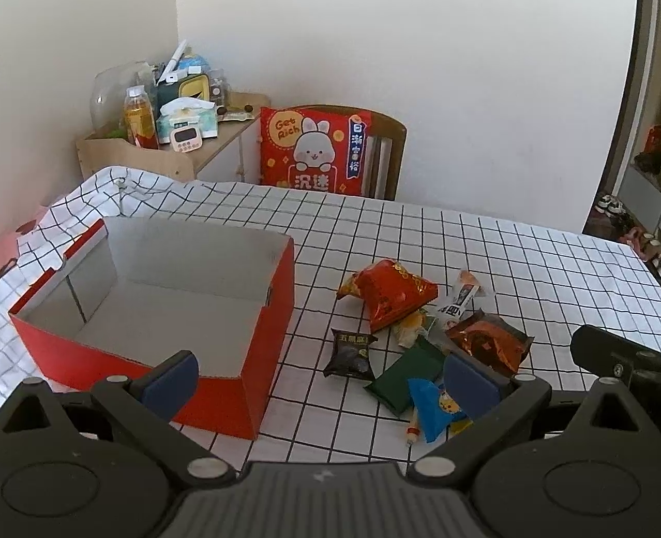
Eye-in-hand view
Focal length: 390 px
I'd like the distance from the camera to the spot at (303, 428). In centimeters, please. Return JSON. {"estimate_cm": 36.6}
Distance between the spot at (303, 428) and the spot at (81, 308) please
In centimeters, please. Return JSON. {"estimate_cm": 32.7}
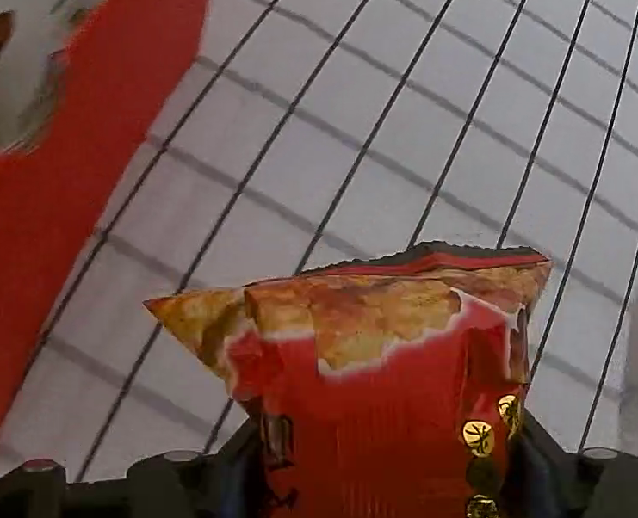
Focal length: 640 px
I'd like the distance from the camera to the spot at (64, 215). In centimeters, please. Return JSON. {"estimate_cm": 20.7}
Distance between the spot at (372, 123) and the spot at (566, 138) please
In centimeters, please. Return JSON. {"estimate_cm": 11.1}
